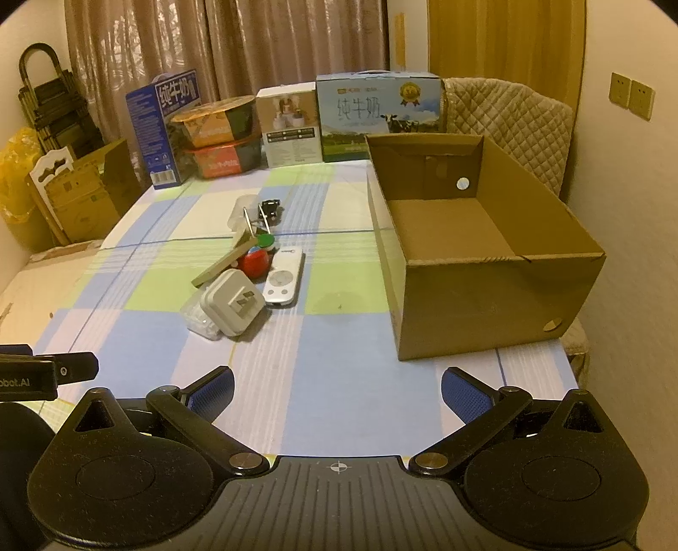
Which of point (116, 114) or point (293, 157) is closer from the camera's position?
point (293, 157)

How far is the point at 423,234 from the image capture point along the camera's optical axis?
1.564ft

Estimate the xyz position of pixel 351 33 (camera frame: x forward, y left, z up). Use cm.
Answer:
(117.5, -7.1, 127.8)

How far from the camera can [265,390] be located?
312 mm

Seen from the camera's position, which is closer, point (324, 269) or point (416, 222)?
point (324, 269)

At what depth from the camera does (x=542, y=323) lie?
11.38 inches

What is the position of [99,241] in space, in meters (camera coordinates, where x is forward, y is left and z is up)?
(1.110, 1.055, 0.231)

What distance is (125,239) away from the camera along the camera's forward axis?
561 mm

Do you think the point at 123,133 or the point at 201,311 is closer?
the point at 201,311

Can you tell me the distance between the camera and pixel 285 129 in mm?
641

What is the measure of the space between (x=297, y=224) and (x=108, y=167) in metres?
1.087

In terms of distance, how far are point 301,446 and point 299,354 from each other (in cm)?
10.6

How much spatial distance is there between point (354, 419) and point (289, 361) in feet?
0.317

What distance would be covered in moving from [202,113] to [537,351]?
745 millimetres

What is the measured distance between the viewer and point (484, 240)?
1.499 ft

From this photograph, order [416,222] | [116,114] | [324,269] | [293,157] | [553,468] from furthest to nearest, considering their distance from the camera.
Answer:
[116,114] → [293,157] → [416,222] → [324,269] → [553,468]

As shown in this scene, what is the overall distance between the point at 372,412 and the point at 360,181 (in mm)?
478

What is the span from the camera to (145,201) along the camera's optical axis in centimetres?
67.5

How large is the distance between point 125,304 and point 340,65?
145.8 centimetres

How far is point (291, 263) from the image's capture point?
436 millimetres

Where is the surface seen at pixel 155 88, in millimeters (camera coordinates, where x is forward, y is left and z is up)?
(519, 410, 462)

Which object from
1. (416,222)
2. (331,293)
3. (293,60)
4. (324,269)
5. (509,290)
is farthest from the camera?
(293,60)

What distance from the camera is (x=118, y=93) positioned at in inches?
50.46
